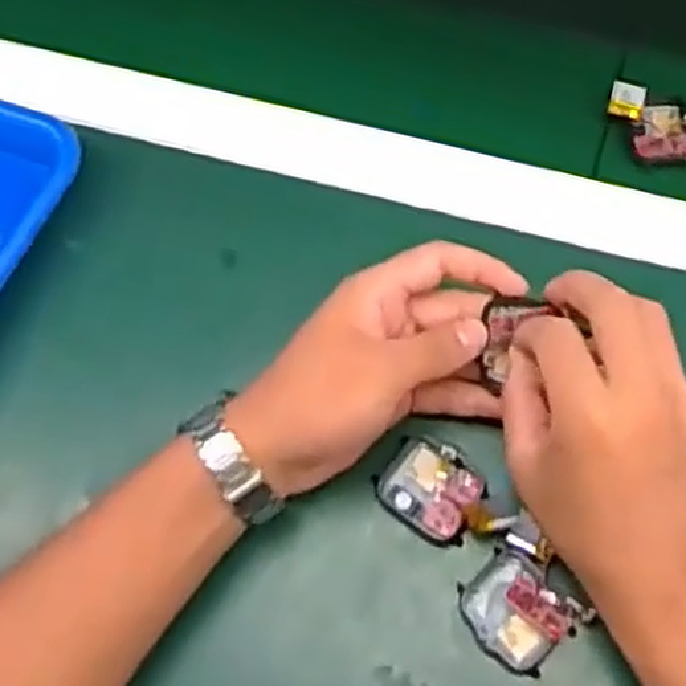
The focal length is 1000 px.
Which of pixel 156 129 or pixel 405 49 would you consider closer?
pixel 156 129

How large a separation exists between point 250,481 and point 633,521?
15.4 centimetres

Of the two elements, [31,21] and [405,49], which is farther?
[405,49]

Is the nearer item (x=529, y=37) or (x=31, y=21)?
(x=31, y=21)

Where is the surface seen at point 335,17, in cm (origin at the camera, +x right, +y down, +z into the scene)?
(-0.7, -26.8, 81.3)

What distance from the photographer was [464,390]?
0.470m

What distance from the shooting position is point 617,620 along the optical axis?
15.64 inches

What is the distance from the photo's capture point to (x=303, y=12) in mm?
803

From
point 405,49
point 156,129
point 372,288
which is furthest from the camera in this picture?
point 405,49

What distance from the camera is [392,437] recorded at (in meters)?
0.485

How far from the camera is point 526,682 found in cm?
44.9

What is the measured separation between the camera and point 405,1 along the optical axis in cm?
82.3

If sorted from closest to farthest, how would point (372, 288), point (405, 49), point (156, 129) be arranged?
point (372, 288)
point (156, 129)
point (405, 49)

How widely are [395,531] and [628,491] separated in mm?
124

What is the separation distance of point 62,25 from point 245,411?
1.313 feet

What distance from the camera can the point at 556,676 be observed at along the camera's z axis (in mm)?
448

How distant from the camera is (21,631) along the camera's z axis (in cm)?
43.6

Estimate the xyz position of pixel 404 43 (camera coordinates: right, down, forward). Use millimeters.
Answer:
(51, -256, 836)

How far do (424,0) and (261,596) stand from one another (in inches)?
21.42

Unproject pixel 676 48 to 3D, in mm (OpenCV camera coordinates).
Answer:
(300, -266, 852)

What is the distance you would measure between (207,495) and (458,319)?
12.8 centimetres

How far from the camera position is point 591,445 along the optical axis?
0.386m

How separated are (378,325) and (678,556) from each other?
0.156 meters
